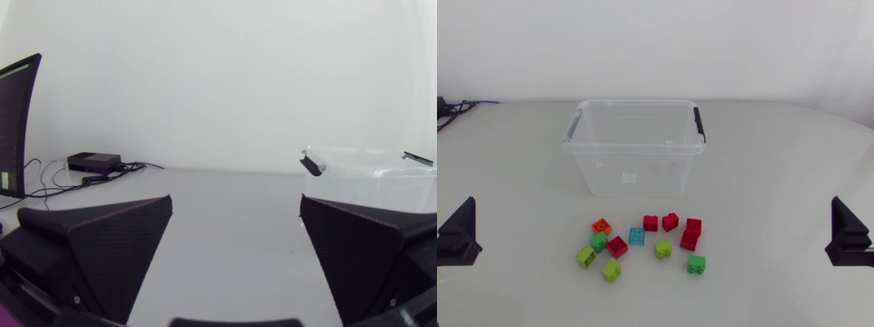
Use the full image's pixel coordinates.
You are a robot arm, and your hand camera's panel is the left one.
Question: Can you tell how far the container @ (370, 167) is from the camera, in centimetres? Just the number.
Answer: 24.2

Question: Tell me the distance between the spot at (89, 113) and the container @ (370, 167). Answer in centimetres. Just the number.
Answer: 105.5

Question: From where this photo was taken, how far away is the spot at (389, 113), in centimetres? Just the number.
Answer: 65.9

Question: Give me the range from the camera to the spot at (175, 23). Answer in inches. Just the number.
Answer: 27.0

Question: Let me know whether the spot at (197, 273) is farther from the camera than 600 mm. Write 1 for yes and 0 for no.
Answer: 0

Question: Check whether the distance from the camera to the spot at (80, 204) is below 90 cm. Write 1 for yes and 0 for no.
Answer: 1

